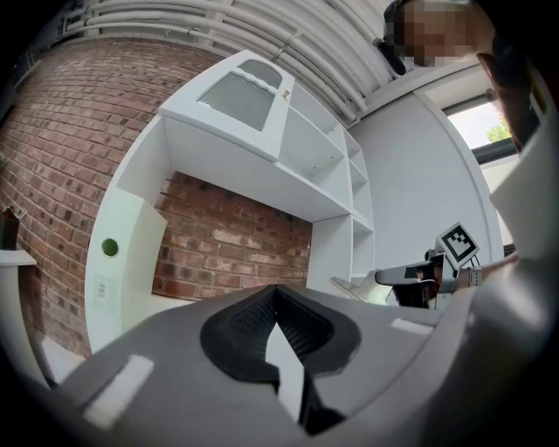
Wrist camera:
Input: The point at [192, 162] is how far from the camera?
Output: 34.8 centimeters.
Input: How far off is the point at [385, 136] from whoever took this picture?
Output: 99.7 centimeters.
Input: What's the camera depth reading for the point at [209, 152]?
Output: 30.3 centimeters.
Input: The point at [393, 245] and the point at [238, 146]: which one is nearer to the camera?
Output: The point at [238, 146].
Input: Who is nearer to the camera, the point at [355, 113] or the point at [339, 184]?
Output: The point at [339, 184].
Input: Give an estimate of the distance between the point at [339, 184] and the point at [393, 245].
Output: 68.2 centimeters.
